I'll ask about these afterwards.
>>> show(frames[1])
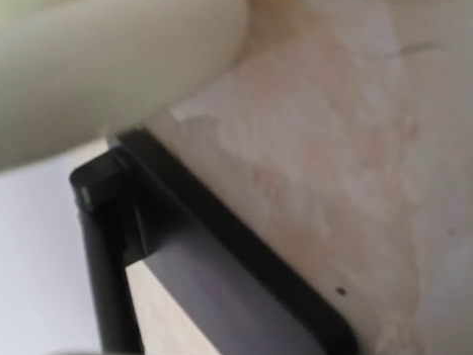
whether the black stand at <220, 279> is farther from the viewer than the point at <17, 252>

no

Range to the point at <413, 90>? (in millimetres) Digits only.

74

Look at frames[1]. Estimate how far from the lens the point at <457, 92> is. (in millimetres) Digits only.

67

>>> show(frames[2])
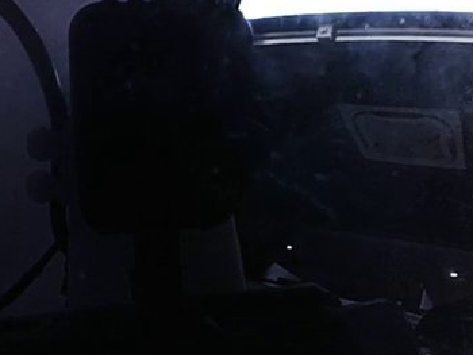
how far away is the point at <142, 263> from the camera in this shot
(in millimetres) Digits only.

51

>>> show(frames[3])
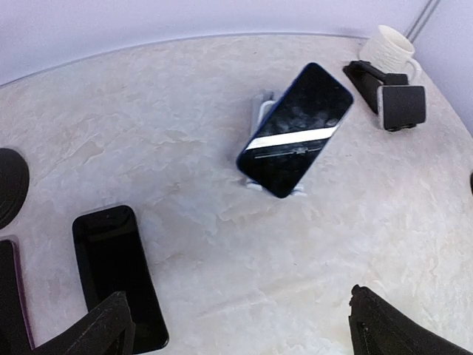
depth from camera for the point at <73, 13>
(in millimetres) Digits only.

300

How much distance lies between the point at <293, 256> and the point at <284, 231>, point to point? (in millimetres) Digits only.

29

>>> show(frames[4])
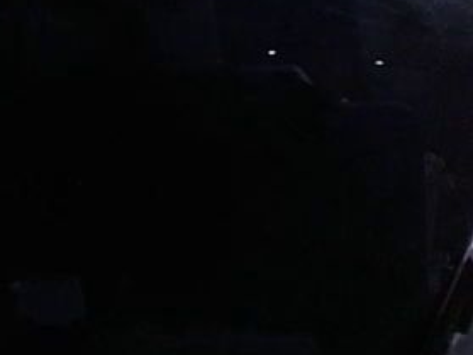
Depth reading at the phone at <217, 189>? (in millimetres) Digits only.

80

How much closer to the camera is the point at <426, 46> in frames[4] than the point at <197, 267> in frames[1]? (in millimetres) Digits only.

83

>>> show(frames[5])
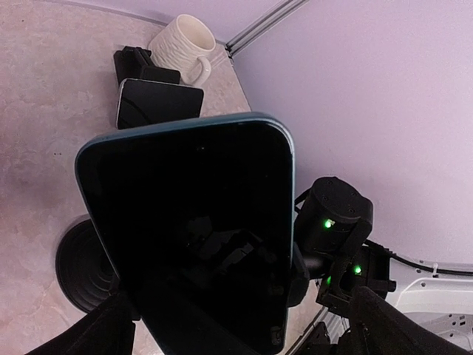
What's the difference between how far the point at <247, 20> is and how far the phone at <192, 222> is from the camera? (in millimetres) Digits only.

525

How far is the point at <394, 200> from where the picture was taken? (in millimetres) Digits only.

495

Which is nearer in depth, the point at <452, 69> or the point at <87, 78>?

point at <87, 78>

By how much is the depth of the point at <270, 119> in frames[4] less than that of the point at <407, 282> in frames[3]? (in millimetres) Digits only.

190

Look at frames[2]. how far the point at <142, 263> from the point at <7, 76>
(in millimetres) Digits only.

25

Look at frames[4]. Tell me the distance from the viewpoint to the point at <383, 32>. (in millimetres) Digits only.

74

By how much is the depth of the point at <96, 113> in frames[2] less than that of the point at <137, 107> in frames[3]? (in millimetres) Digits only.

274

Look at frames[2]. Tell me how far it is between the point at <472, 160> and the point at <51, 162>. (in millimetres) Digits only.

49

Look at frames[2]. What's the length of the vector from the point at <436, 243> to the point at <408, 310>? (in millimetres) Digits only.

9

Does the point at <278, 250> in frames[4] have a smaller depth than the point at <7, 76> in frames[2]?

no

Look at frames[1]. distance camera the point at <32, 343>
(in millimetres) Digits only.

491

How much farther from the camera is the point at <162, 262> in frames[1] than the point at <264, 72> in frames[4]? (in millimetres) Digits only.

111

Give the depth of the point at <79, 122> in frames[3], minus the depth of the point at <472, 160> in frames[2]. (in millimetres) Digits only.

245

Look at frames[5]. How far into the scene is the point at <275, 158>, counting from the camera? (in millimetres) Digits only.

75

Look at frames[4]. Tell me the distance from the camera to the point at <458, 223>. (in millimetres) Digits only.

87

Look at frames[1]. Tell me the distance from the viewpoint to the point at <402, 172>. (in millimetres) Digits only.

83

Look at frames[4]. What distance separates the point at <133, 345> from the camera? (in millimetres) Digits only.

90

